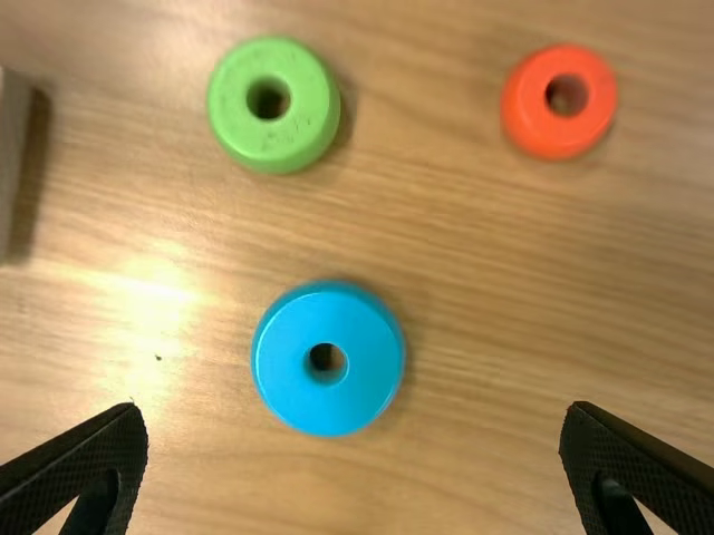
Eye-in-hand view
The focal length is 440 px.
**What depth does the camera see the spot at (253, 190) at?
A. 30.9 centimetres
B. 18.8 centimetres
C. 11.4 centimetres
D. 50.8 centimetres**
B

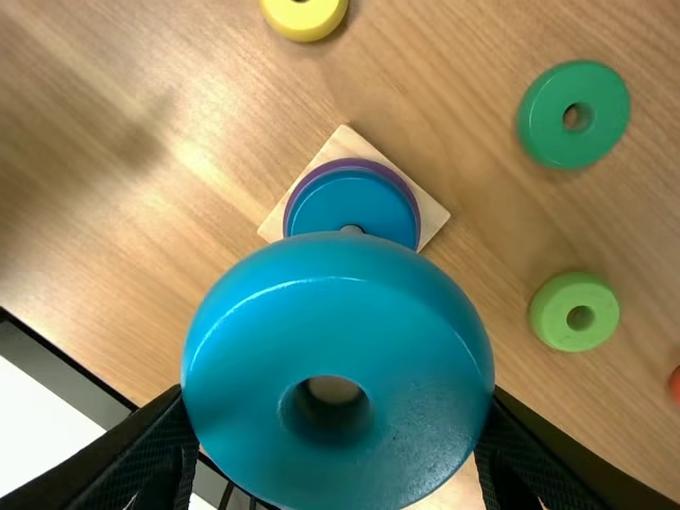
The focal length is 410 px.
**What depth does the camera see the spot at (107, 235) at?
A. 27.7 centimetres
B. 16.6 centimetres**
A

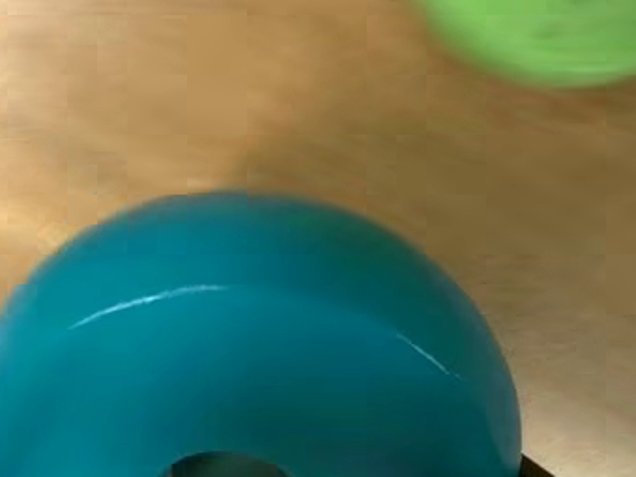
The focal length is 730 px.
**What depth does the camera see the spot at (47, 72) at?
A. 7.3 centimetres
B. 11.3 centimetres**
B

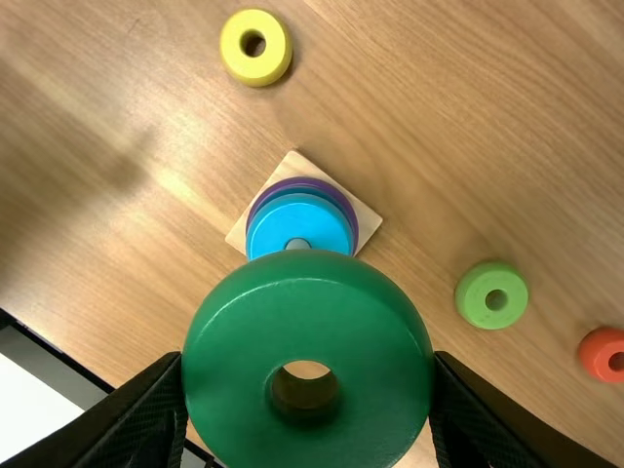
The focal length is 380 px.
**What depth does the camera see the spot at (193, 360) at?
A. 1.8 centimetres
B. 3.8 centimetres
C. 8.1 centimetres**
C

